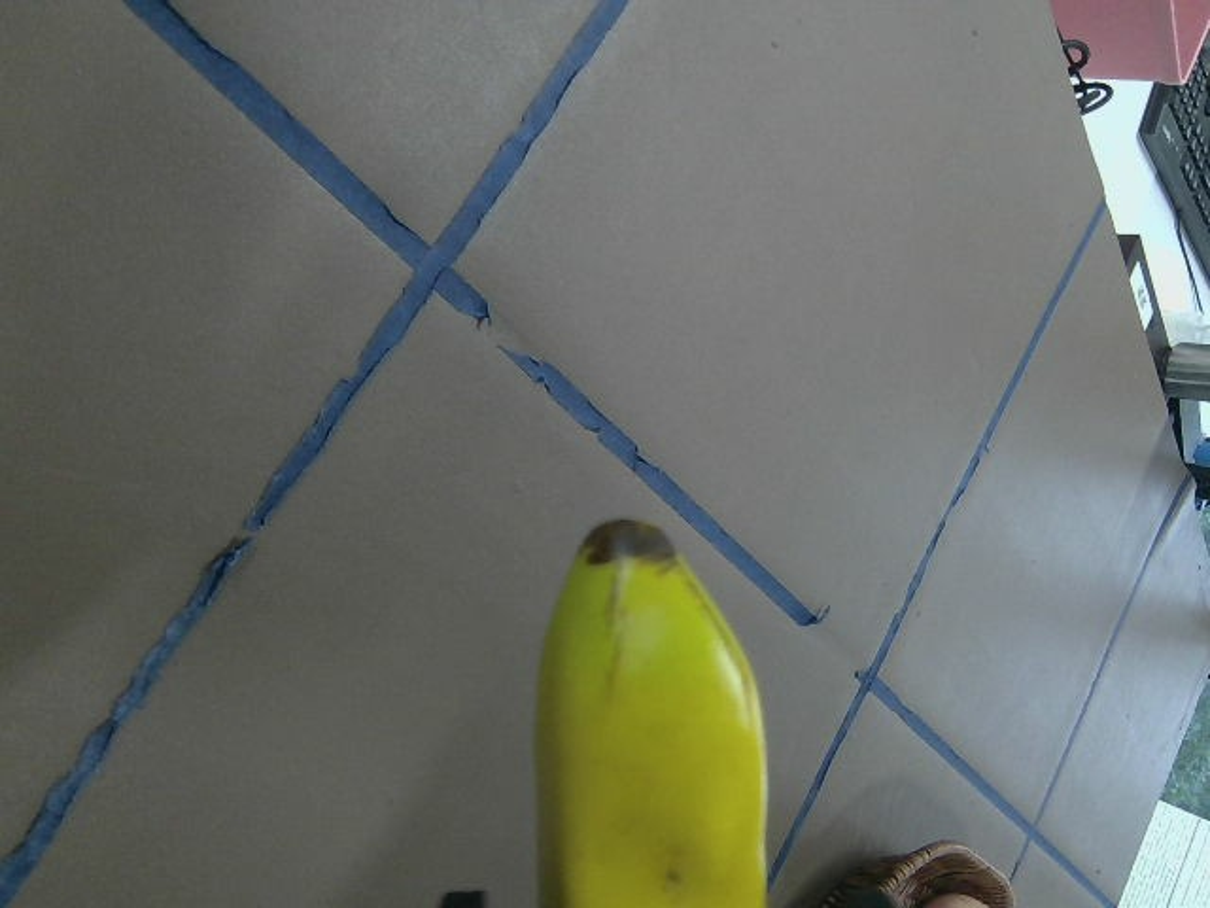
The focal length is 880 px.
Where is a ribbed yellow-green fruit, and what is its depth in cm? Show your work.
Location: (649, 704)
Edges: (539, 714), (760, 714)
Apparent size = 760 - 539 = 221 px
Real size ≈ 3.8 cm
Distance from the camera = focal length × real size / apparent size = 880 × 3.8 / 221 = 15.1 cm
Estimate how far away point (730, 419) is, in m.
0.417
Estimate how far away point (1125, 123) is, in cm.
87.4
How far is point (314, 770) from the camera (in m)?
0.307
